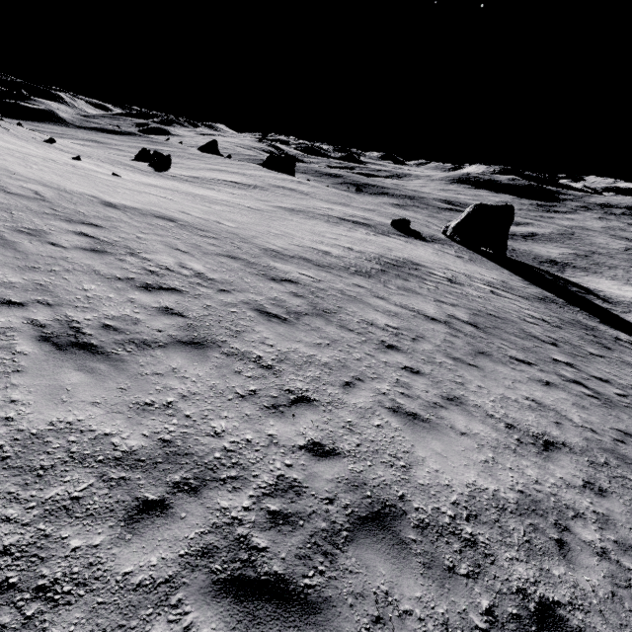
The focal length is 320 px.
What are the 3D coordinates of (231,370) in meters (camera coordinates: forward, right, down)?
(5.67, -1.52, 0.98)

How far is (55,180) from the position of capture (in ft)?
41.3

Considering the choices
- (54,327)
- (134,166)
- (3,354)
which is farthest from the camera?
(134,166)

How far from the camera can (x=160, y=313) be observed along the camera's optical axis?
6391 millimetres

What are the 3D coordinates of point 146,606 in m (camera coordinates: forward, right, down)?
(2.66, -1.42, 2.45)

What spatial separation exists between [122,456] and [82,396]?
1.08 m

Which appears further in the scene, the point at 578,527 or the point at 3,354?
the point at 578,527

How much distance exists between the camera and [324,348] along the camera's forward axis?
25.1 feet

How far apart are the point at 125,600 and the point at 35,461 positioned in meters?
1.67

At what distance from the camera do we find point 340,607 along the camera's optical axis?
3.20 m

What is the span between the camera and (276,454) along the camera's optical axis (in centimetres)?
448

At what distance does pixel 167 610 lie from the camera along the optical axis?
2688 millimetres

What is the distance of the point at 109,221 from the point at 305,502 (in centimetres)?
1030

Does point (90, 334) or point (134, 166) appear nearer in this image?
point (90, 334)

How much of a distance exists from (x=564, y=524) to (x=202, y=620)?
5.76 meters

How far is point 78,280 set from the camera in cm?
630

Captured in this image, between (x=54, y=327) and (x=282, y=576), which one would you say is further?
(x=54, y=327)

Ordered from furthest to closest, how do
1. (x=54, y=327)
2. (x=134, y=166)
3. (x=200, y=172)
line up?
(x=200, y=172) → (x=134, y=166) → (x=54, y=327)

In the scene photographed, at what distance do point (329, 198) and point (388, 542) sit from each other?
5212cm

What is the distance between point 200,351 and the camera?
584 cm

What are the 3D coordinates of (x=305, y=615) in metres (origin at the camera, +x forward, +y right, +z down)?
(3.03, -0.10, 2.87)

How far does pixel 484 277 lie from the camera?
2573 centimetres

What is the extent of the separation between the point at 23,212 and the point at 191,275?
4550 millimetres
